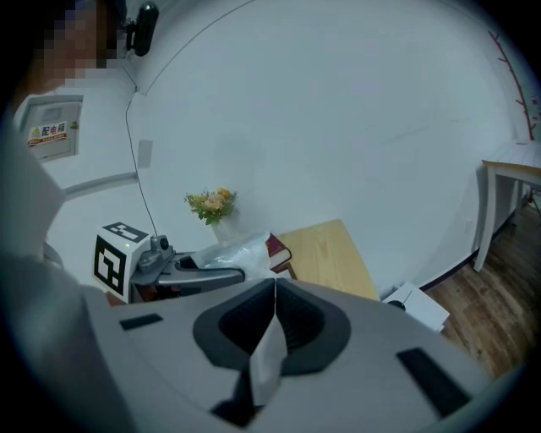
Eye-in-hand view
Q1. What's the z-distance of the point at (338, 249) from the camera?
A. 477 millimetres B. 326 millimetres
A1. B

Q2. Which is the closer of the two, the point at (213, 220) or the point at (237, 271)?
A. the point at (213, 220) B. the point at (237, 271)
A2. B

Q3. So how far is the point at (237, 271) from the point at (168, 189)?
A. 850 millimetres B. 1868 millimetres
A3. A

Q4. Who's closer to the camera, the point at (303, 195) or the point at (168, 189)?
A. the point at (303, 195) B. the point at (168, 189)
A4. A

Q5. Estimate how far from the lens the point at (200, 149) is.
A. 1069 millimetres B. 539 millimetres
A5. B

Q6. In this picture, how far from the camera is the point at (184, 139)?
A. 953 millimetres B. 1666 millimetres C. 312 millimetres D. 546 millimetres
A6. D

